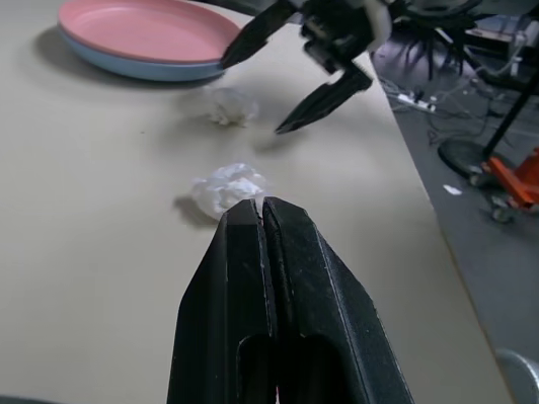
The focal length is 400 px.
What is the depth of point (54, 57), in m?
0.37
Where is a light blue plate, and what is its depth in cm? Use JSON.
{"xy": [158, 72], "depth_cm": 34.9}
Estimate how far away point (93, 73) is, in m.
0.36
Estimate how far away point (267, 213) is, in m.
0.08
